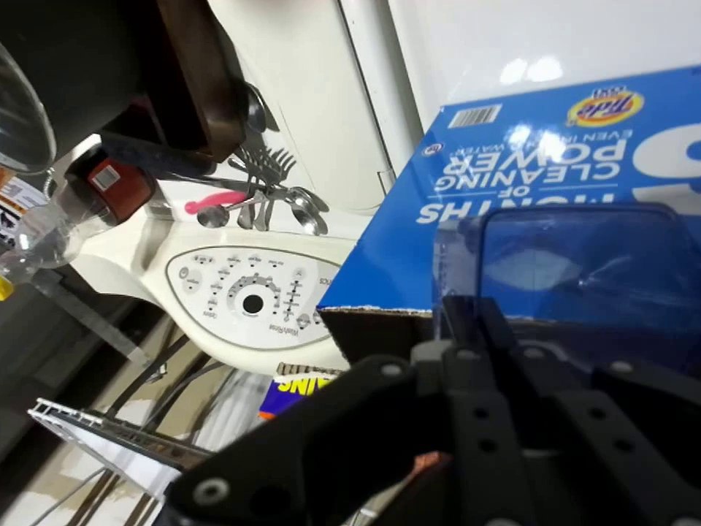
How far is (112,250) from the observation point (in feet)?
2.753

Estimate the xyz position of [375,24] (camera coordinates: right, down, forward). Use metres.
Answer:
(0.021, -0.195, 0.438)

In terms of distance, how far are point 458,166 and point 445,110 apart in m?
0.097

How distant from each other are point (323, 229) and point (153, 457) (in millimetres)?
310

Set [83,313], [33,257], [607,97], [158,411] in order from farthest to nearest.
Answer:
[83,313]
[158,411]
[33,257]
[607,97]

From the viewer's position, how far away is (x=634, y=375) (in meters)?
0.113

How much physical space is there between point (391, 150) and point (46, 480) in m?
0.989

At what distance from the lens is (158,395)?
1.058 meters

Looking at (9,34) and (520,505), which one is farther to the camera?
(9,34)

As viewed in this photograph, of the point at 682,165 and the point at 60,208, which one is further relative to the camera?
the point at 60,208

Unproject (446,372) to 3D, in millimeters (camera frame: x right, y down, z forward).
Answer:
(22, 25, 120)

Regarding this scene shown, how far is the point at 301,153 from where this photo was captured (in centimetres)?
58.3

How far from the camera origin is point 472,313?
151 millimetres

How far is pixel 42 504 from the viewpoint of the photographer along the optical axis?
103.0 cm

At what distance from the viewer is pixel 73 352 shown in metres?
1.154

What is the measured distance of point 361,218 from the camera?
618 mm

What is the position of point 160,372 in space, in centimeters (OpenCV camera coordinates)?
(-38.5, 22.4, 110.7)

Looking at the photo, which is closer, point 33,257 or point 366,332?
point 366,332

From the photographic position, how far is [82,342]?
3.823ft

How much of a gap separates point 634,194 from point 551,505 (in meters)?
0.248

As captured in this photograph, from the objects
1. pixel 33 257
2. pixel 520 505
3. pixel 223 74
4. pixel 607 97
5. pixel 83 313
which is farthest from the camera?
pixel 83 313

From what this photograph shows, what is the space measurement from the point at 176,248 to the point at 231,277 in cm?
12.2

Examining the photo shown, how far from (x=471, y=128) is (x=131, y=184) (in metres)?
0.509
